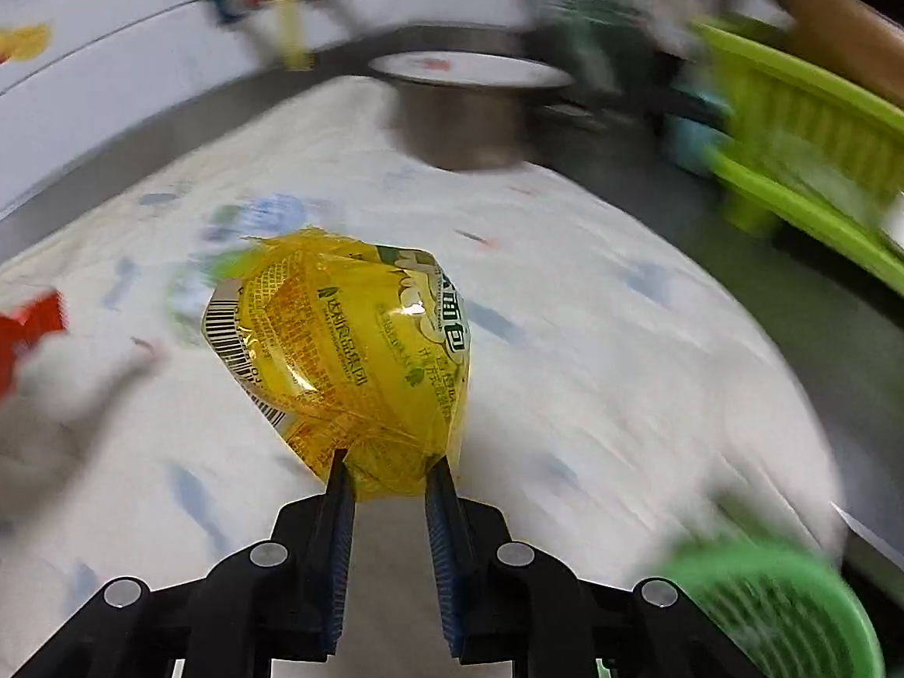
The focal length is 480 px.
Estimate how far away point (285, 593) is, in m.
0.072
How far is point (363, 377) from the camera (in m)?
0.115
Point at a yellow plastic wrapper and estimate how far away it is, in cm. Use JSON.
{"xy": [356, 354], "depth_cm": 11.6}
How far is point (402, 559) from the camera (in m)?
0.206
